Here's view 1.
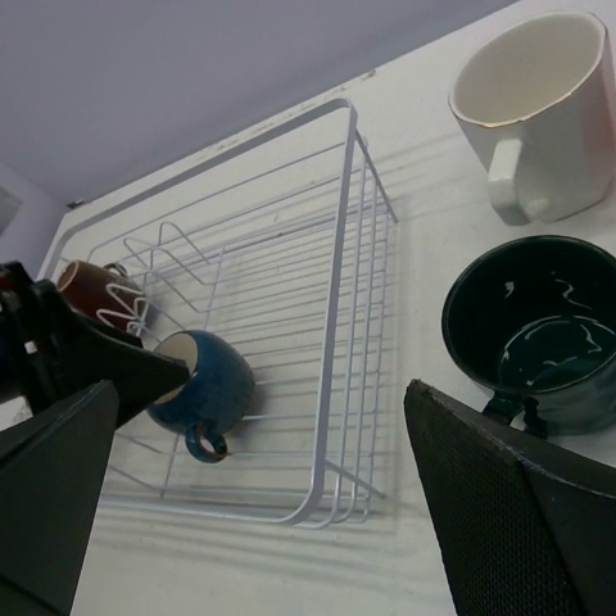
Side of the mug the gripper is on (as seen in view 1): left
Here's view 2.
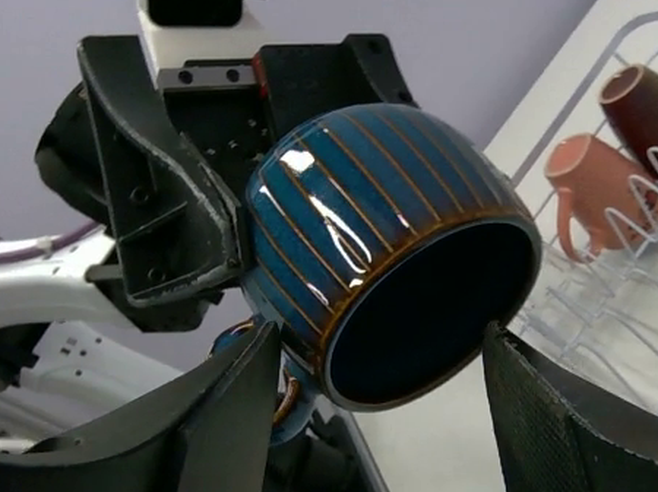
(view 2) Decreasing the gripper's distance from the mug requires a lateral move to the right.
